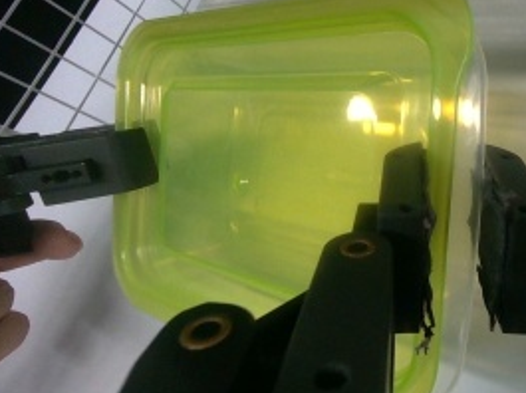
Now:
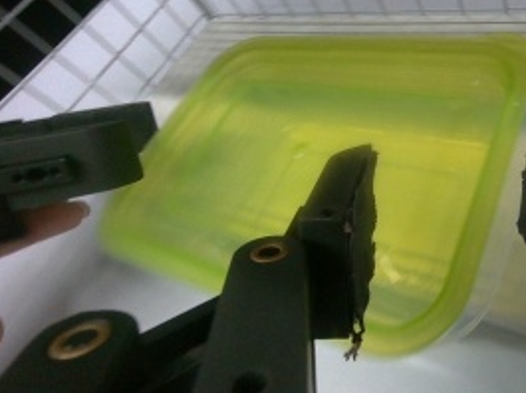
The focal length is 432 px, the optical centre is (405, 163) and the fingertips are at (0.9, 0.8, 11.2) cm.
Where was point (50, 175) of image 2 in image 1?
[73, 177]
